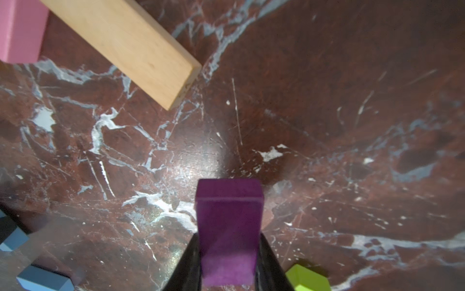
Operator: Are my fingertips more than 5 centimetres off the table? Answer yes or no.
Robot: No.
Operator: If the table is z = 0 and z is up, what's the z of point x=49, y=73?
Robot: Roughly 0.0 centimetres.
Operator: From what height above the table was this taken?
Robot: Roughly 8.9 centimetres.
